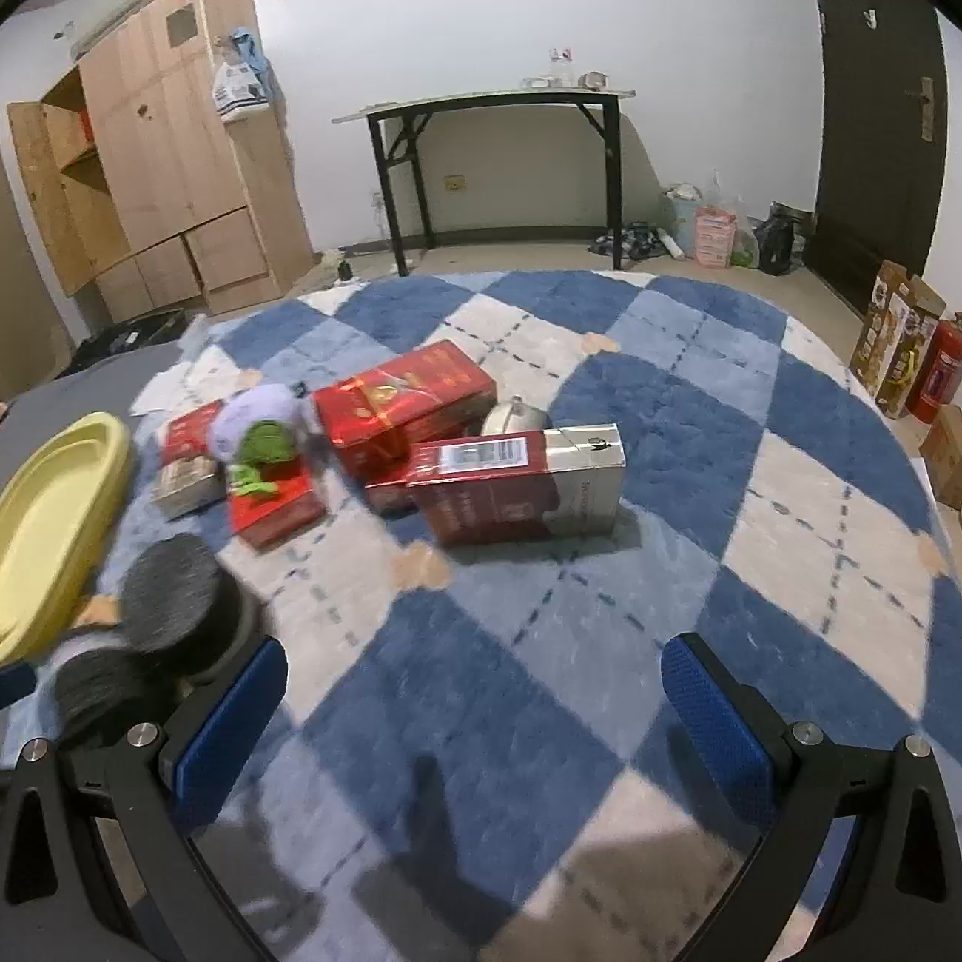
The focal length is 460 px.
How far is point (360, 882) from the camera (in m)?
0.15
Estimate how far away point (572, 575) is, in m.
0.22
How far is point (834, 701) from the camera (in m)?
0.15
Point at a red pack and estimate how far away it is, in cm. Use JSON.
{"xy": [429, 392], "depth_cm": 25.8}
